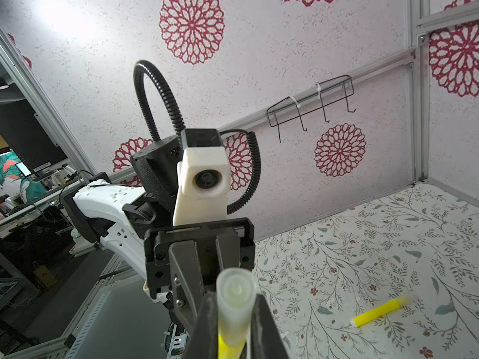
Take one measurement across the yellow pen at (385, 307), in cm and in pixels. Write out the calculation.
Real span ~ 14.1 cm
Opposite edges: (351, 324), (414, 295)
Span in pixels = sqrt((414 - 351)**2 + (324 - 295)**2) = 69 px
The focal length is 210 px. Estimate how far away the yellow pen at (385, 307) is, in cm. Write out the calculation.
Depth = focal length * real span / span in pixels = 210 * 14.1 / 69 = 42.9 cm
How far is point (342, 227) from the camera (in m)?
0.653
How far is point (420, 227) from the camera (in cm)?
55.0
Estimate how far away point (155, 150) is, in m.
0.230
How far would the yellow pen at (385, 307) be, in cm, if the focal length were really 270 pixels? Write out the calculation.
Depth = focal length * real span / span in pixels = 270 * 14.1 / 69 = 55.2 cm
